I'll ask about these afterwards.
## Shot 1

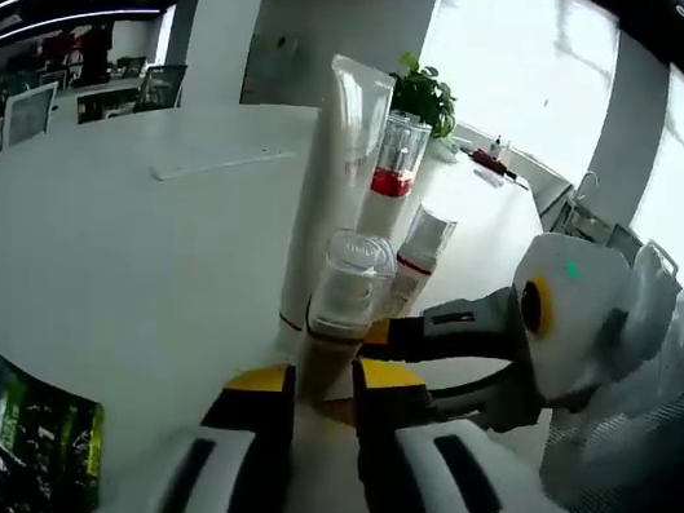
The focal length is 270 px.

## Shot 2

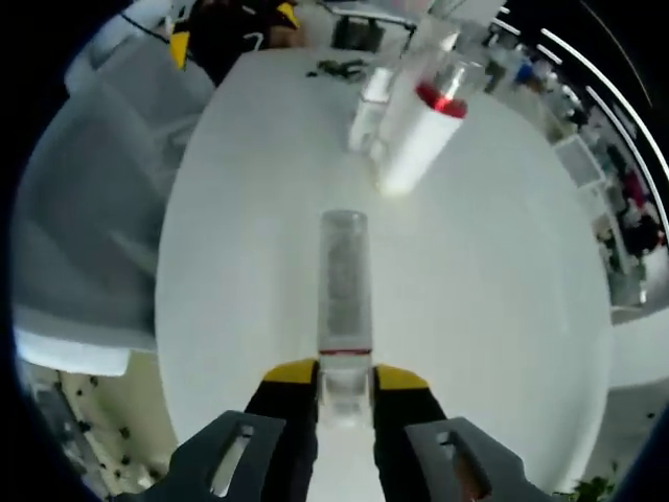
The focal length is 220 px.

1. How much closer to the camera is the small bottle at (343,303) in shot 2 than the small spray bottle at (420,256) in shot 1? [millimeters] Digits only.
59
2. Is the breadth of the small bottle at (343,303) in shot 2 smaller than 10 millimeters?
nope
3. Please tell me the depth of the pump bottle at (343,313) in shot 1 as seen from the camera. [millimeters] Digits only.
114
